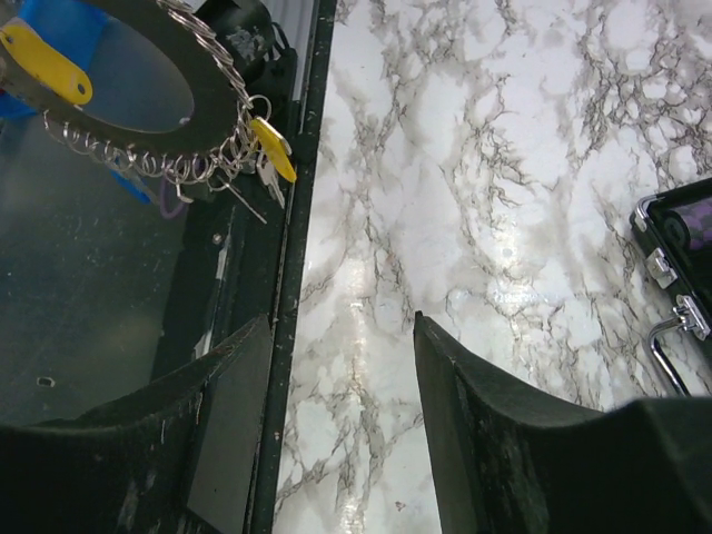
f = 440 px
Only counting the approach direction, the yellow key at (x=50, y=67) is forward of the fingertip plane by 147 mm.
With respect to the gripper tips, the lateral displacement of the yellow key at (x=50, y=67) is 154 mm left.
